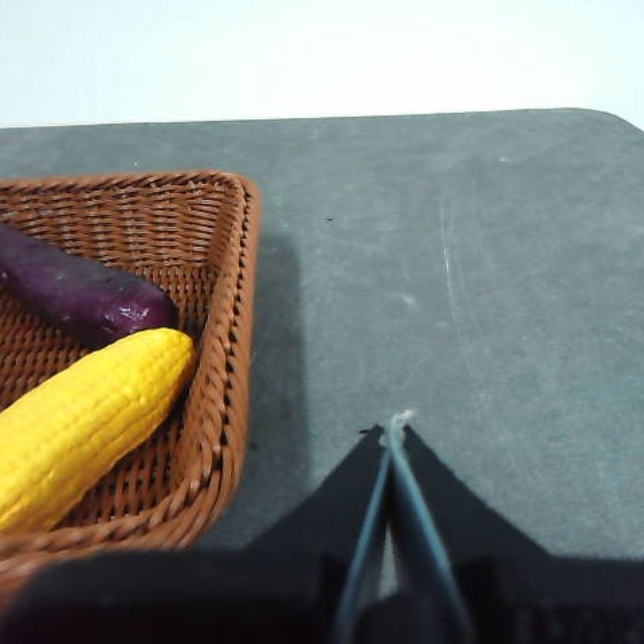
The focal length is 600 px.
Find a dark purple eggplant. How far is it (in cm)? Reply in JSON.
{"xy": [73, 294], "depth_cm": 29.6}
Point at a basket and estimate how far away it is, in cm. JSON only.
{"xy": [228, 337], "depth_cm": 25.1}
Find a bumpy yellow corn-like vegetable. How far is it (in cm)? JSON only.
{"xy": [73, 423], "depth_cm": 22.4}
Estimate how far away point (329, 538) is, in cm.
8.2
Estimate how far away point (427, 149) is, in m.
0.63
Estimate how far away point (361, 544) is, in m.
0.08
